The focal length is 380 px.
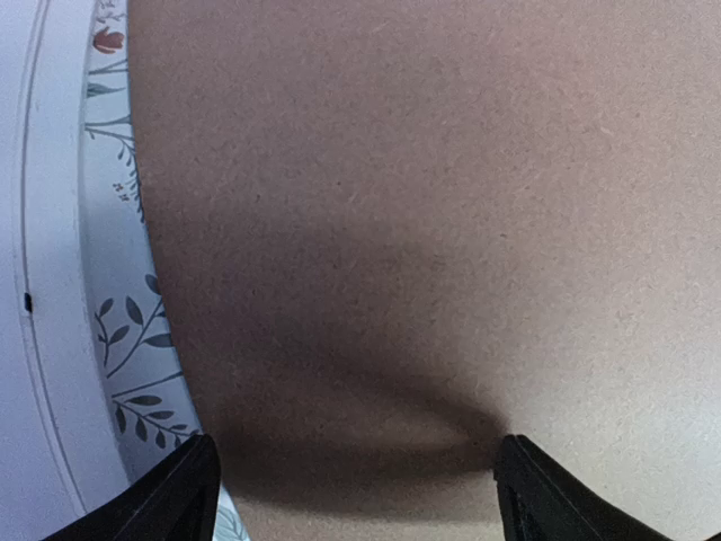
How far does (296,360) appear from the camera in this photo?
0.100 meters

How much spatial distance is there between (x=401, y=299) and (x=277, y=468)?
0.061m

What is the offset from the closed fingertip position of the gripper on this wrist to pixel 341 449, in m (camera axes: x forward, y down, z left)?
(0.005, -0.001, 0.005)

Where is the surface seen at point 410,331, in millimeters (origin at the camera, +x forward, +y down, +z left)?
(98, 17, -14)

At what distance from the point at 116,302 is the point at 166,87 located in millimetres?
69

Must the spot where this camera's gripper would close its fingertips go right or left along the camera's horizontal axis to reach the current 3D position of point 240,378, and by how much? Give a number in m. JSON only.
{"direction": "left", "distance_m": 0.033}

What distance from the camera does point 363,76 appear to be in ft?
0.336

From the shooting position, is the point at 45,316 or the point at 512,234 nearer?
the point at 45,316

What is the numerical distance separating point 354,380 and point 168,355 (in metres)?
0.054

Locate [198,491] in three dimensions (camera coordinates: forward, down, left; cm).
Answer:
(8.0, 5.7, 4.0)

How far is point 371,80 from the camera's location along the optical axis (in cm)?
10.2

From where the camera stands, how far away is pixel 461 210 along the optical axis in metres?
0.099

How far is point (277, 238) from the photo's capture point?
0.334ft

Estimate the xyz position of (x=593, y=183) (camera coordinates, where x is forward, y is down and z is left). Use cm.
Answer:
(9.8, -2.4, -7.0)

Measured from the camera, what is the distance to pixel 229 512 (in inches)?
4.00

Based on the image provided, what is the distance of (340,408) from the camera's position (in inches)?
3.88

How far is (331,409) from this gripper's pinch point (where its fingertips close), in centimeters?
1.6

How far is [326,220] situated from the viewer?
0.332 ft

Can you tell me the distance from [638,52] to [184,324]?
0.179 m

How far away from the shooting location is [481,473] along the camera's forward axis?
95 millimetres

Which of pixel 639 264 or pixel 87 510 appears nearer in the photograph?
pixel 87 510

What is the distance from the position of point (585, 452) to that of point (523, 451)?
1.29 inches

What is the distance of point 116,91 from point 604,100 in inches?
6.10

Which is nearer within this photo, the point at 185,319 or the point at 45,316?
the point at 45,316

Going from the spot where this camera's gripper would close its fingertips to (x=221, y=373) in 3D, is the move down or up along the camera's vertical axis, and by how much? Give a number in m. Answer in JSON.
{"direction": "up", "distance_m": 0.021}
